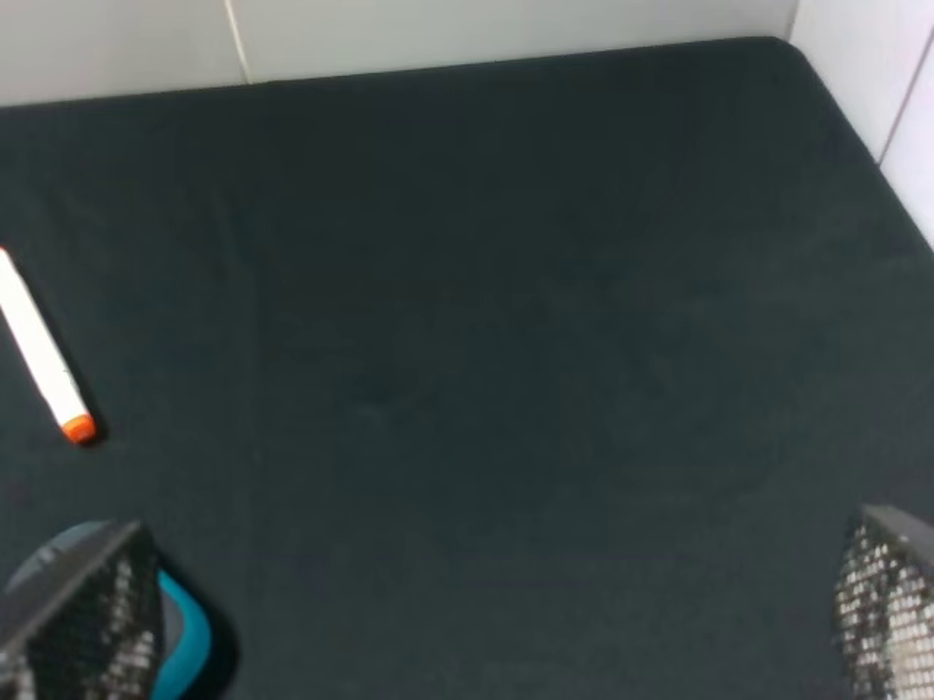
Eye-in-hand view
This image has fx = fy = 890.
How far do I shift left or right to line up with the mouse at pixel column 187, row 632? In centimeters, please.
10.8 to the left
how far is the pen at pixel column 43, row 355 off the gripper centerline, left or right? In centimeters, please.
21.6 to the left
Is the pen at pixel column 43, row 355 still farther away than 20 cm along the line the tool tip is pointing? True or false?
true
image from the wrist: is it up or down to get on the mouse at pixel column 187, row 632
down
